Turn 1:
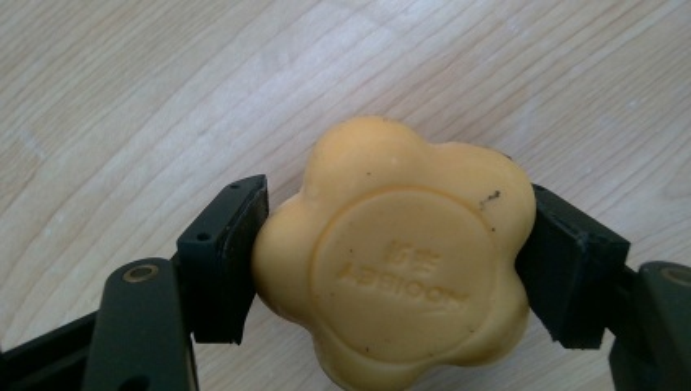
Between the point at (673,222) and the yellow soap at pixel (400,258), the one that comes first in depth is the yellow soap at pixel (400,258).
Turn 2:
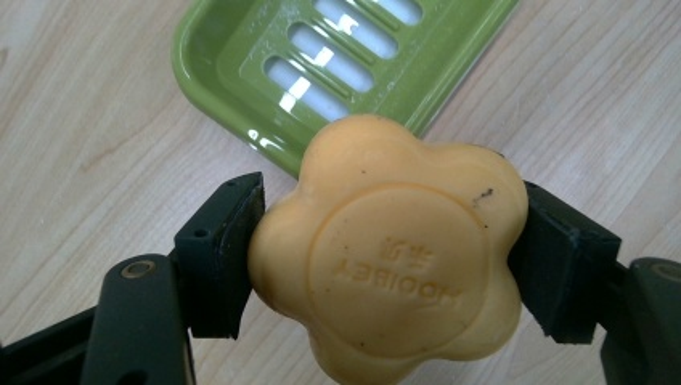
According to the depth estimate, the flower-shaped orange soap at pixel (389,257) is 6.1 centimeters from the camera.
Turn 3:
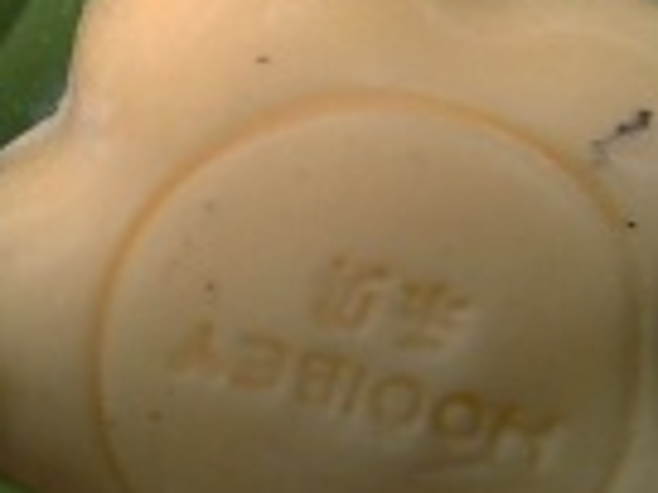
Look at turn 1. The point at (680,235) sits 12.1 centimeters from the camera.
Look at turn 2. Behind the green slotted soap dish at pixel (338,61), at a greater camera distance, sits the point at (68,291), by 2.2 centimeters.
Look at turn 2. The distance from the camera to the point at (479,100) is 15.7 centimeters.
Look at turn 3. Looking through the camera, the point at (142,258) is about 6.1 centimeters away.
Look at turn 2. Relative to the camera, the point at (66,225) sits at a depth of 16.4 centimeters.
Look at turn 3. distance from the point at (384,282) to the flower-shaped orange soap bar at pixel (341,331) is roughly 0.4 centimeters
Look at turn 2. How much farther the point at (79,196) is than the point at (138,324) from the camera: 11.0 centimeters.
